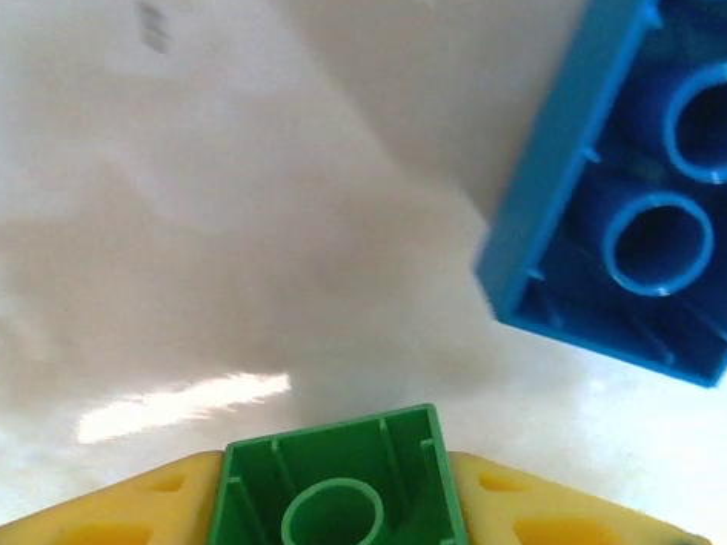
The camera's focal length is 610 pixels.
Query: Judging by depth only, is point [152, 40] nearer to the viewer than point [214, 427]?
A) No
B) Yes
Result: B
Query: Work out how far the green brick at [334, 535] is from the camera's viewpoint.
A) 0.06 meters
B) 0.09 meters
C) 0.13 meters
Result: B
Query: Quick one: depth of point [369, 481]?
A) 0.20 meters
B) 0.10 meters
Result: B
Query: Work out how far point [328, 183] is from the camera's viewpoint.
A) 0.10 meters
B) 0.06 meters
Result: A
